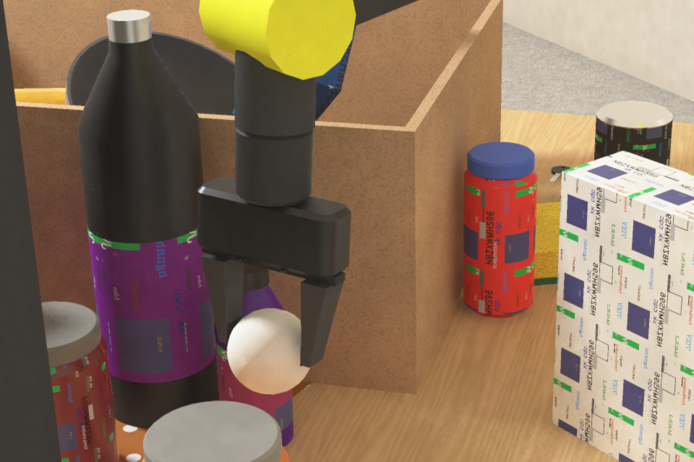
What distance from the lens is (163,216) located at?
1.001 meters

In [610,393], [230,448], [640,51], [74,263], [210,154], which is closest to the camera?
[230,448]

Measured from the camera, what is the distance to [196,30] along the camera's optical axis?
1459mm

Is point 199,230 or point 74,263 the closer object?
point 199,230

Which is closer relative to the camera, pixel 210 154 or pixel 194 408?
pixel 194 408

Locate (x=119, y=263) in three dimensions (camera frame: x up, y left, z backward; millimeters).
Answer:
(-24, 165, -1014)

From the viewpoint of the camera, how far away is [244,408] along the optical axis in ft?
2.650

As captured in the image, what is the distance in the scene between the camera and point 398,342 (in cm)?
109.0

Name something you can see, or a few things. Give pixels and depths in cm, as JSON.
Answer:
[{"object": "jar", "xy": [499, 229], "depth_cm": 118.0}, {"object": "key", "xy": [557, 172], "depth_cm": 152.4}]

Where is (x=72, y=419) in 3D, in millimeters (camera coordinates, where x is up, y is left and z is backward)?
(-129, 187, -954)

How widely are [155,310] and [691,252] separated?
38.6 cm

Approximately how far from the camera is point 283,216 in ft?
2.846

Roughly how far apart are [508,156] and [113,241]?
35.5 cm

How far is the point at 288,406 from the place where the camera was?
103.1 centimetres

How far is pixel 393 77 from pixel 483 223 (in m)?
0.290

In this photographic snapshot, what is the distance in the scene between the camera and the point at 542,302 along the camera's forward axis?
124.6 cm

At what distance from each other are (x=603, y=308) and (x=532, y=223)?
22.4 cm

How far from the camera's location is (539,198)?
146.8 cm
